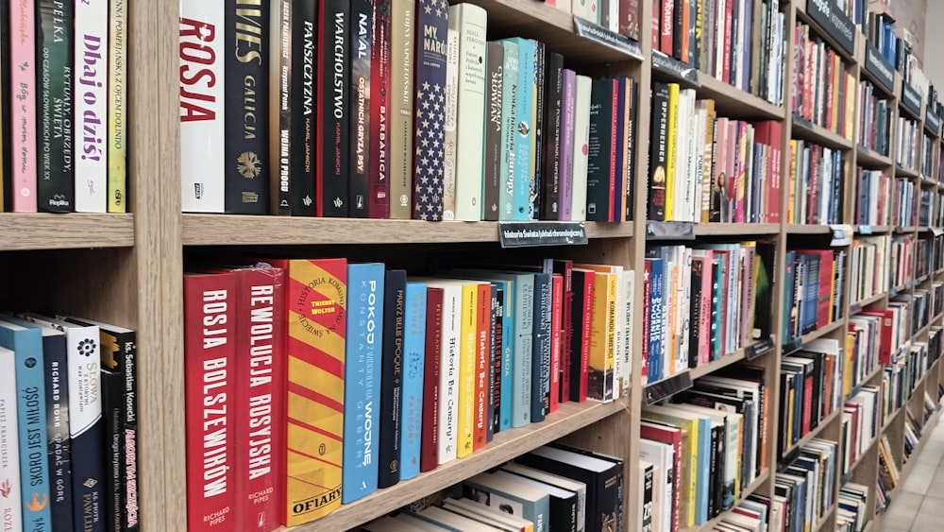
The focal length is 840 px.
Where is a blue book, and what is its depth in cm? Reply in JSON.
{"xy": [362, 380], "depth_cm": 85.9}
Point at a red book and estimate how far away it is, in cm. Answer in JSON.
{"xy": [432, 381], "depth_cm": 94.5}
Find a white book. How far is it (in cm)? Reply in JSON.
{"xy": [450, 124], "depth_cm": 94.9}
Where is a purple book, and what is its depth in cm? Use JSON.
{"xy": [566, 144], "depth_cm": 111.9}
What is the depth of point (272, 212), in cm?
79.0
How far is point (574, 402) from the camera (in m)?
1.198
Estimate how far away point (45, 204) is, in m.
0.655
